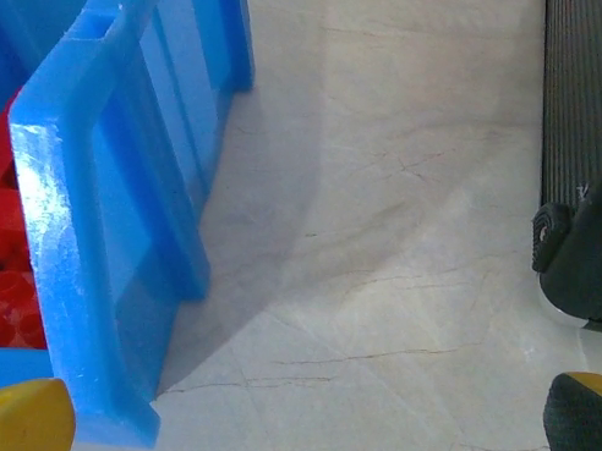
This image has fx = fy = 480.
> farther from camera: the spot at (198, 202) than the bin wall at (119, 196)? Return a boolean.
True
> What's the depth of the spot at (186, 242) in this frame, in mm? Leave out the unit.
167
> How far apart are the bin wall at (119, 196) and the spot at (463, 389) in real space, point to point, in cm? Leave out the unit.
12.7
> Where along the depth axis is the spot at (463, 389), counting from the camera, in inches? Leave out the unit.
6.4
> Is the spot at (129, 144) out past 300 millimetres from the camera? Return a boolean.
False
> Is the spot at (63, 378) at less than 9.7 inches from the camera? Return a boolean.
True
